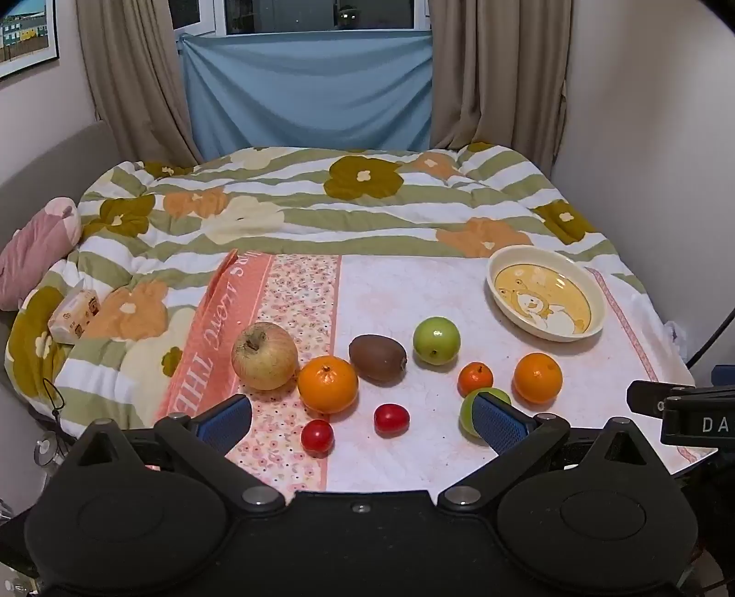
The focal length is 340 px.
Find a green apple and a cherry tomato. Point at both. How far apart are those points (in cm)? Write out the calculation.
Green apple: at (435, 336), depth ≈ 36.8 cm
Cherry tomato: at (391, 419), depth ≈ 32.4 cm
Offset across the image ≈ 9.4 cm
Depth offset = 36.8 - 32.4 = 4.4 cm
Total distance = √(offset across the image² + depth offset²) = √(9.4² + 4.4²) = 10.4 cm
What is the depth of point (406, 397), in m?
0.365
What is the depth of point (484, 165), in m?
1.180
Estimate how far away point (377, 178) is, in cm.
103.9
